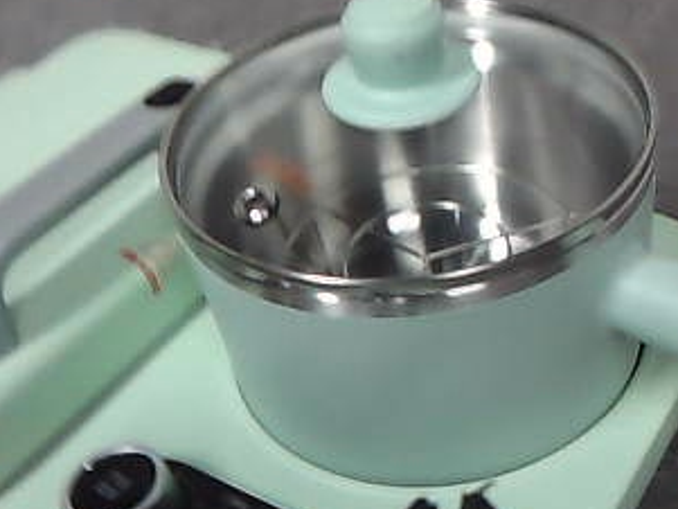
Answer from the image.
* **distance from camera to the spot at pixel (471, 327):** 28.0 cm.
* **viewer distance to the spot at pixel (19, 165):** 45.4 cm.
* **viewer distance to the spot at pixel (257, 88):** 35.7 cm.
* **closest between the spot at pixel (672, 37) and the spot at pixel (645, 291):** The spot at pixel (645, 291).
